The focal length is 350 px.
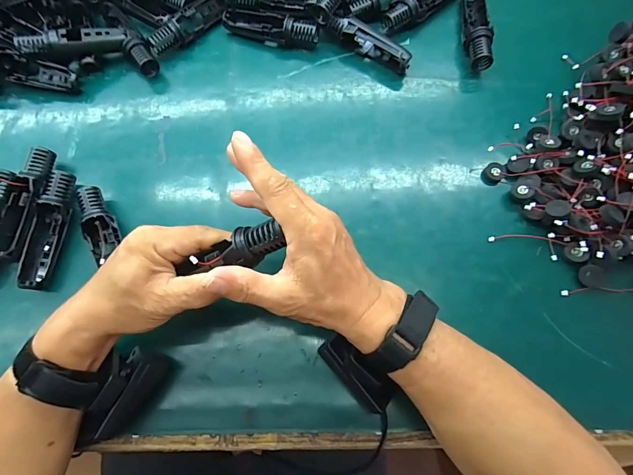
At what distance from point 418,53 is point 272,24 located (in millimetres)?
183

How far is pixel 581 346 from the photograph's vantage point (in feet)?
1.10

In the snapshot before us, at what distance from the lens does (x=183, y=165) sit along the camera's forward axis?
394 millimetres

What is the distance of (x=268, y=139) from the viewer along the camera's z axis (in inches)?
15.85

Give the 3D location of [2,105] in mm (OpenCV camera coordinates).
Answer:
(-389, -164, 426)

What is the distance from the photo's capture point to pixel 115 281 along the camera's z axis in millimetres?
250

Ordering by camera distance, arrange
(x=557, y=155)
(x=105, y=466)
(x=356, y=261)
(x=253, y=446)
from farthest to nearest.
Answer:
1. (x=105, y=466)
2. (x=557, y=155)
3. (x=253, y=446)
4. (x=356, y=261)

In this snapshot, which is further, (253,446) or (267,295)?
(253,446)

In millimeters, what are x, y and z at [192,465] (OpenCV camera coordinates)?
(-169, 311, 478)

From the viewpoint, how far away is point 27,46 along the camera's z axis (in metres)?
0.39

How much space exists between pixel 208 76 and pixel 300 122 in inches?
5.29

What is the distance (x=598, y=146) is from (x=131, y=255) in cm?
43.8

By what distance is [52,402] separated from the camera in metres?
0.26

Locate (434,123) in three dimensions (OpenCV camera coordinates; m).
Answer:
(0.134, -0.130, 0.406)

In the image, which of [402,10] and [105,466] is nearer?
[402,10]

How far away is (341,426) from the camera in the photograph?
317 mm

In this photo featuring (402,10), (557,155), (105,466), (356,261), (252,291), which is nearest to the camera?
(252,291)

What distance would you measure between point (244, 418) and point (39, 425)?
154 millimetres

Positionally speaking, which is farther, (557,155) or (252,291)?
(557,155)

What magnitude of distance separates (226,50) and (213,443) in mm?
443

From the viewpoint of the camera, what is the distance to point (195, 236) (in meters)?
0.27

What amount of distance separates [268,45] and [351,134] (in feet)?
0.56

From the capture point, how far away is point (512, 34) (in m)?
0.44
